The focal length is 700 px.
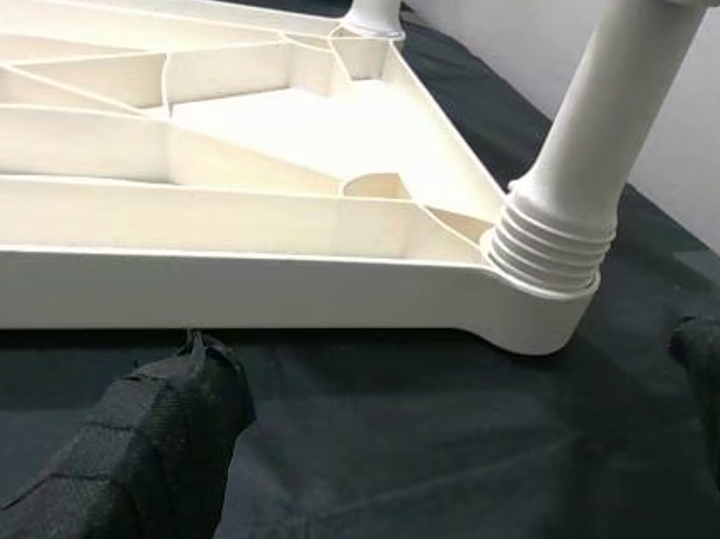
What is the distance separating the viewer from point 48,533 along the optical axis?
62mm

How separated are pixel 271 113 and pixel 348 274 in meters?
0.23

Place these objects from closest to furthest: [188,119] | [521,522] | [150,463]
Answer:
[150,463] → [521,522] → [188,119]

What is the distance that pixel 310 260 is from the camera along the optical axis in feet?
0.82

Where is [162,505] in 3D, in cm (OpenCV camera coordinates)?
(-2.1, 2.5, 7.5)

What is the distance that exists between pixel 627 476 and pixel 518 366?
61mm

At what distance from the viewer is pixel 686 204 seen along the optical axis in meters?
0.47

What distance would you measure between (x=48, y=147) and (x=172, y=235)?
9.1cm

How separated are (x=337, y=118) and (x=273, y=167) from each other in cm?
16.5

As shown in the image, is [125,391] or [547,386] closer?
[125,391]

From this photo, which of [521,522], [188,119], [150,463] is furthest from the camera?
[188,119]

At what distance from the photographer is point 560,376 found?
0.28m

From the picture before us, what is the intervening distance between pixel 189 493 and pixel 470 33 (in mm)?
712

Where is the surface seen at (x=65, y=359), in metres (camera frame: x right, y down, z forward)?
(-0.096, 0.030, 0.237)

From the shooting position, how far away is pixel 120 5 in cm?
46.3

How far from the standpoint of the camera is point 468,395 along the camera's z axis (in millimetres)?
258

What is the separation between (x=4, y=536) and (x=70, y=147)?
0.28m

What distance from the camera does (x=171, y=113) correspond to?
0.42 m

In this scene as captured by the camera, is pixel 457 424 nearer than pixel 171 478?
No

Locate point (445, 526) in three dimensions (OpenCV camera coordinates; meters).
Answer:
(0.026, 0.078, 0.207)

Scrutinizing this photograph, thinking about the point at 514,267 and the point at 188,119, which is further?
the point at 188,119

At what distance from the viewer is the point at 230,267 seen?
0.802ft

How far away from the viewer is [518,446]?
0.24m
